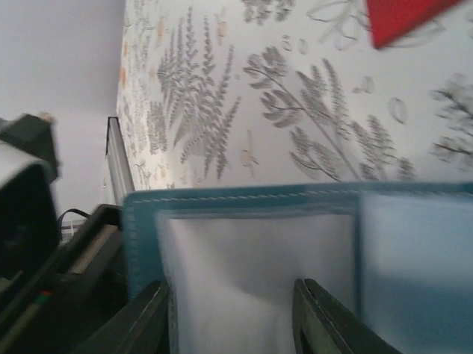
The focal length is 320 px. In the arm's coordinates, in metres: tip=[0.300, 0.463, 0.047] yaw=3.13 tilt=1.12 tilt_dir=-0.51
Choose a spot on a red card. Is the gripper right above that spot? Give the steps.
Red card: pixel (391, 28)
Where the gripper would land: (237, 296)
Error right in the picture ≈ 0.028 m
Error up in the picture ≈ 0.074 m
Picture right, in the arm's axes = (cos(yaw), sin(yaw)) = (cos(3.13), sin(3.13)) = (-1.000, 0.012)
Picture up, in the arm's axes = (-sin(yaw), cos(yaw)) = (-0.012, -1.000)
Move = error right × picture right + error up × picture up = 0.028 × (-1.000, 0.012) + 0.074 × (-0.012, -1.000) = (-0.029, -0.074) m
Target = tip + move = (0.300, 0.463) + (-0.029, -0.074) = (0.271, 0.389) m
Distance to move = √((-0.029)² + (-0.074)²) = 0.079 m
Lined up (within 0.02 m)? 0.079 ≥ 0.02, so no
